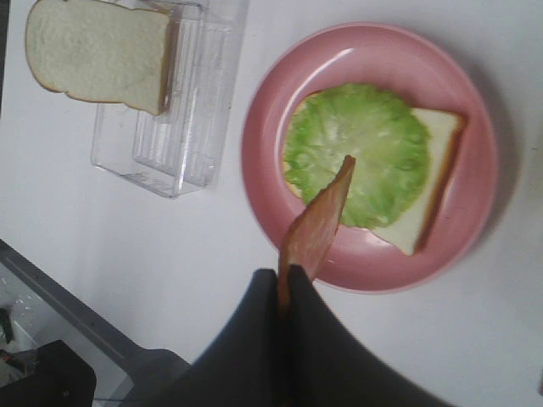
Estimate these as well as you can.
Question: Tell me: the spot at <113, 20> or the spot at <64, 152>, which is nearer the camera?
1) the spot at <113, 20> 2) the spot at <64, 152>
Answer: 1

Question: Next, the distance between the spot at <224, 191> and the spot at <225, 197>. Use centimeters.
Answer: 0.7 centimeters.

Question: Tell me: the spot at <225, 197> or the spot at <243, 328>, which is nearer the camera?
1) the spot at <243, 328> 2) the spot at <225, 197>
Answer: 1

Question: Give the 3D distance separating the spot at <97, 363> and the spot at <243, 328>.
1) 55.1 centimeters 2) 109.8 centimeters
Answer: 2

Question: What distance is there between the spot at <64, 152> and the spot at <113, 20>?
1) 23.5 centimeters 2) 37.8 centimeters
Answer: 1

